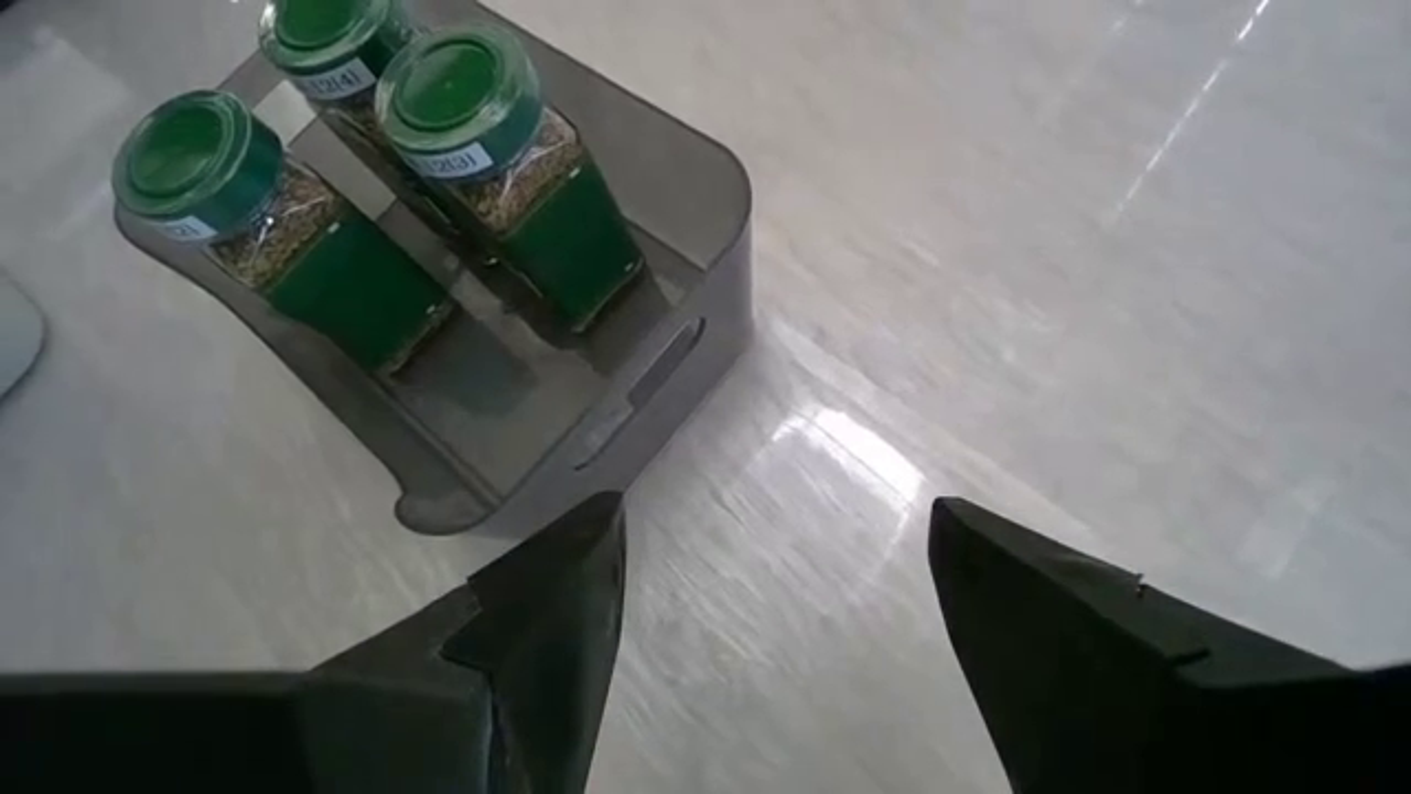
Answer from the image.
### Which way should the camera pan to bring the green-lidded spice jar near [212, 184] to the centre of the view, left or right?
left

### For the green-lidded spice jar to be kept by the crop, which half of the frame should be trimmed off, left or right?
right

